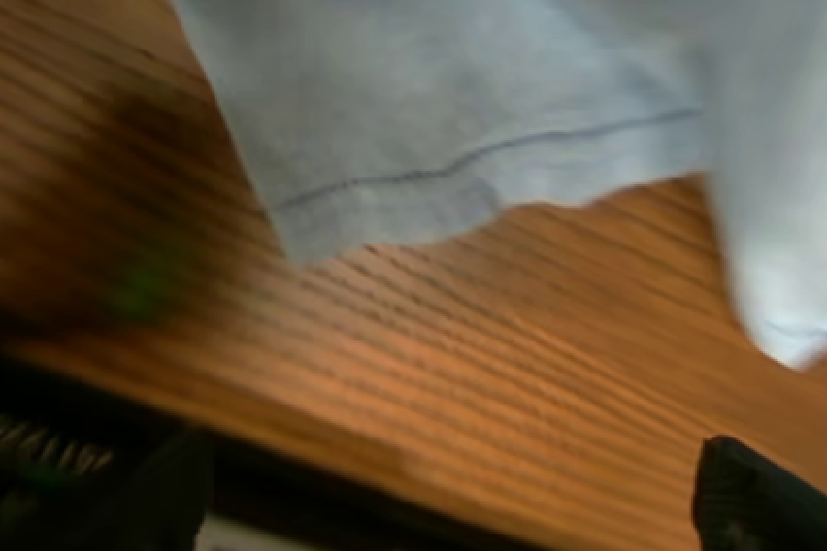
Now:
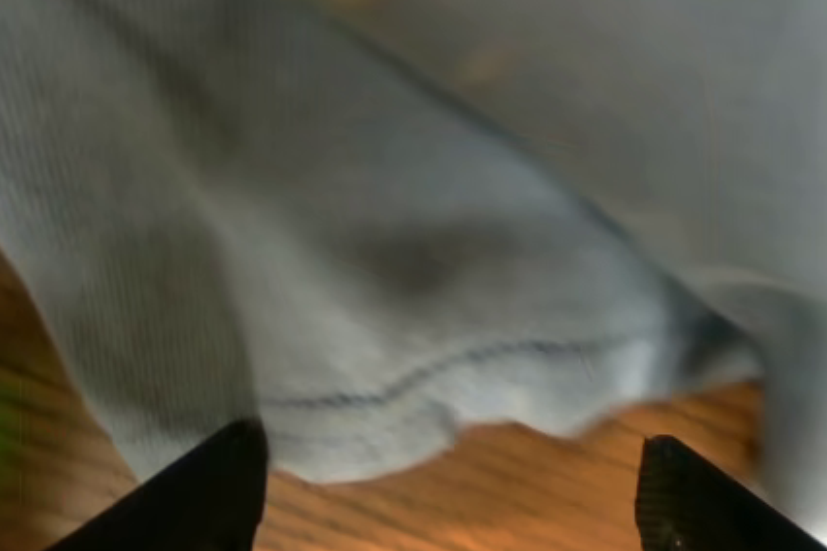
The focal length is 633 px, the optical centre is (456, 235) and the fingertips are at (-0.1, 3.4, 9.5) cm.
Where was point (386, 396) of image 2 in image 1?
[448, 170]
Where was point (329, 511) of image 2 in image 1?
[412, 285]
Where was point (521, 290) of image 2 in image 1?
[536, 88]
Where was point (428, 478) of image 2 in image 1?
[481, 258]
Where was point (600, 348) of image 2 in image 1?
[600, 134]
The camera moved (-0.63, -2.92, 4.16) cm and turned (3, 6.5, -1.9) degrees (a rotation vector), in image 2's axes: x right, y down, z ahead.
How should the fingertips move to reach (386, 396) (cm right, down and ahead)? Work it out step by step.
Match in image 1: (448, 170)
Lens distortion: small
Without the rotation = (448, 170) rotated by (-3, -6.5, 1.9) degrees = (378, 202)
Disparity in y = 202 - 396 = -194 px
Pixels from centre = 202 - 235 = -33 px
Depth = (focal length * move down - pixels from centre * move ahead) / disparity = (633 * (-2.92) - (-33) * 4.16) / (-194) = (-1848.36 - (-137.28)) / (-194) = -1711.08 / (-194) = 8.8 cm
Right of the camera = (x - centre x) * depth / focal length = (386 - 456) * 8.8 / 633 = -1.0 cm
Down from the camera = (y - centre y) * depth / focal length = (396 - 235) * 8.8 / 633 = 2.2 cm
Offset = (right, down, depth) - fingertips = (-1.0, 2.2, 8.8) - (-0.1, 3.4, 9.5) = (-0.9, -1.2, -0.7) cm
Between the fingers? maybe
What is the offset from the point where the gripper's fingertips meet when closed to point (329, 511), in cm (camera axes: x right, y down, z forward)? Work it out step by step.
Match in image 1: (412, 285)
Lens distortion: small
Without the rotation = (412, 285) rotated by (-3, -6.5, 1.9) degrees = (336, 317)
Disparity in y = 317 - 511 = -194 px
Pixels from centre = 317 - 235 = 82 px
Depth = (focal length * move down - pixels from centre * move ahead) / disparity = (633 * (-2.92) - 82 * 4.16) / (-194) = (-1848.36 - 341.12) / (-194) = -2189.48 / (-194) = 11.3 cm
Right of the camera = (x - centre x) * depth / focal length = (329 - 456) * 11.3 / 633 = -2.3 cm
Down from the camera = (y - centre y) * depth / focal length = (511 - 235) * 11.3 / 633 = 4.9 cm
Offset = (right, down, depth) - fingertips = (-2.3, 4.9, 11.3) - (-0.1, 3.4, 9.5) = (-2.2, 1.5, 1.8) cm
Between the fingers? no
